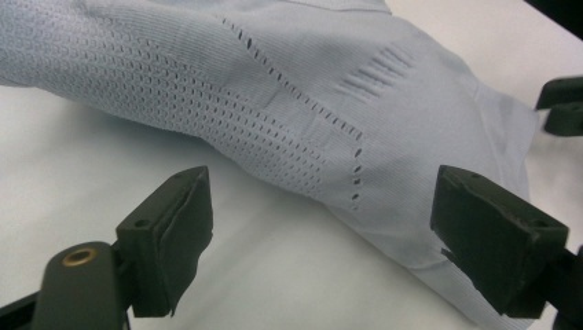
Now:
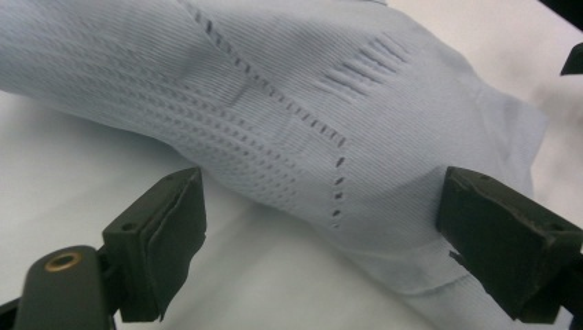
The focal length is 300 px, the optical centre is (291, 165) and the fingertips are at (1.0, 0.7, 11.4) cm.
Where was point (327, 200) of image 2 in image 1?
[347, 185]
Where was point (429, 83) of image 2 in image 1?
[433, 83]
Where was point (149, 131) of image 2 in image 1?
[194, 131]
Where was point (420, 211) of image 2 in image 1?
[426, 193]
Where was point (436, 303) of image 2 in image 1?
[442, 275]
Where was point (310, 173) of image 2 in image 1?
[332, 163]
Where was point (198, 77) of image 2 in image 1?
[239, 85]
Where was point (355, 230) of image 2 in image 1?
[371, 211]
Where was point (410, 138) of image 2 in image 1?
[417, 131]
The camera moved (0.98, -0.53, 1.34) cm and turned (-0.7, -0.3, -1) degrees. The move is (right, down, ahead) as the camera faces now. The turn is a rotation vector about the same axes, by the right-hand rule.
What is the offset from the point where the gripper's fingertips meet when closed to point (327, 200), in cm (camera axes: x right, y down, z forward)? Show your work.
In image 1: (347, 185)
Lens distortion: small
Without the rotation = (347, 185) rotated by (0.7, 0.3, 1) degrees = (348, 182)
Shift in x = 348 - 327 = 21 px
Pixels from centre = 348 - 291 = 57 px
Depth = (focal length × move right - pixels from centre × move ahead) / shift = (300 × 0.98 - 57 × 1.34) / 21 = (294 - 76.38) / 21 = 217.62 / 21 = 10.4 cm
Right of the camera = (x - centre x) × depth / focal length = (327 - 291) × 10.4 / 300 = 1.2 cm
Down from the camera = (y - centre y) × depth / focal length = (200 - 165) × 10.4 / 300 = 1.2 cm
Offset = (right, down, depth) - fingertips = (1.2, 1.2, 10.4) - (1.0, 0.7, 11.4) = (0.2, 0.5, -1.0) cm
Between the fingers? yes
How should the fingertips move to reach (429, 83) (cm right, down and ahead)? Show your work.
In image 1: (433, 83)
Lens distortion: small
Without the rotation = (433, 83) rotated by (0.7, 0.3, 1) degrees = (437, 81)
Shift in x = 437 - 429 = 8 px, too small to triangulate
Depth ≈ 9.8 cm
Right of the camera = (x - centre x) × depth / focal length = (429 - 291) × 9.8 / 300 = 4.5 cm
Down from the camera = (y - centre y) × depth / focal length = (83 - 165) × 9.8 / 300 = -2.7 cm
Offset = (right, down, depth) - fingertips = (4.5, -2.7, 9.8) - (1.0, 0.7, 11.4) = (3.5, -3.4, -1.6) cm
Between the fingers? no
